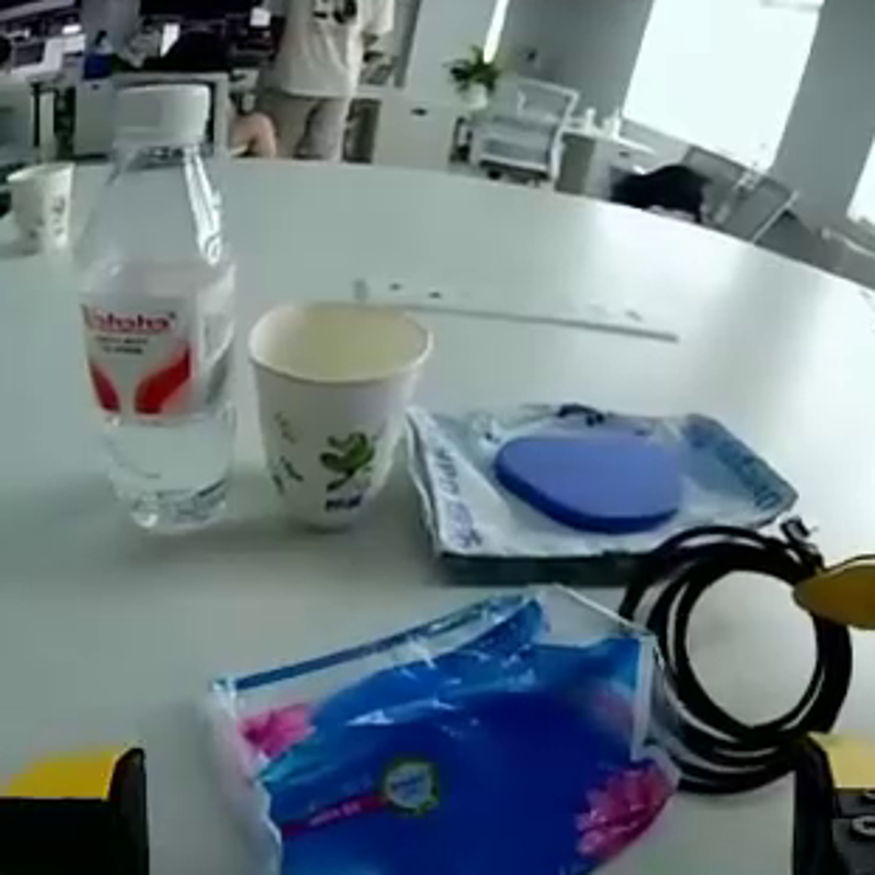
Seen from the camera, of the paper cup seen at (353, 423) and the blue printed plastic packet seen at (434, 775) the further one is the paper cup.
Taking depth into account, the paper cup seen at (353, 423) and the blue printed plastic packet seen at (434, 775) are 125 millimeters apart.
The physical length of the paper cup seen at (353, 423) comes to roughly 91 millimeters.
